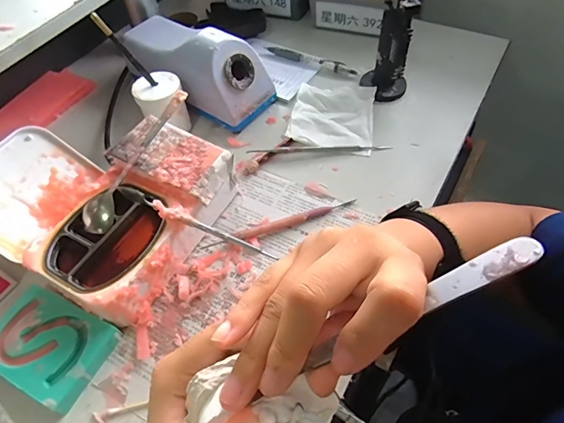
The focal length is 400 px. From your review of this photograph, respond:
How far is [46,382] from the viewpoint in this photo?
325 mm

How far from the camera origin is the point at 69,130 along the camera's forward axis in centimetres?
54.3

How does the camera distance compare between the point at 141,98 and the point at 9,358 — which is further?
the point at 141,98

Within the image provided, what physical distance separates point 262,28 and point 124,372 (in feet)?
1.731

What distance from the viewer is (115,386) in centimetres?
33.7

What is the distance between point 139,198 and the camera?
36.0 centimetres

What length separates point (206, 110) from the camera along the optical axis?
51.3 cm

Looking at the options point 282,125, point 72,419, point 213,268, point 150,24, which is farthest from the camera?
point 150,24

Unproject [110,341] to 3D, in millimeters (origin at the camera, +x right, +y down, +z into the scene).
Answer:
(-150, 114, 348)

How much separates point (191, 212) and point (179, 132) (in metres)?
0.097

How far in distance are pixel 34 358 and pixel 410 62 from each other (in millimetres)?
567

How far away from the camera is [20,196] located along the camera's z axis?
1.330 feet

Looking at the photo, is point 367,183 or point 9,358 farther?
point 367,183

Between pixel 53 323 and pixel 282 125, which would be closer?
pixel 53 323

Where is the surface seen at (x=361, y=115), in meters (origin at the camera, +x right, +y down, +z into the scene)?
(0.101, -0.122, 0.507)

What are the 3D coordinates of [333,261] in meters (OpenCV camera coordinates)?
(0.022, 0.021, 0.170)

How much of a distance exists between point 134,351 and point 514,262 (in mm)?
315

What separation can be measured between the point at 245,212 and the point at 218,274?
7.9 centimetres

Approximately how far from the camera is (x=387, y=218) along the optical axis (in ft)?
0.987

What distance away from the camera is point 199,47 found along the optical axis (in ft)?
1.557

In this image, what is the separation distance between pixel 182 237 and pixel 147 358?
0.112m

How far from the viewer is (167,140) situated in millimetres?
413

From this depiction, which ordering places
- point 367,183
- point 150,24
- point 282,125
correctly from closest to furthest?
point 367,183, point 282,125, point 150,24
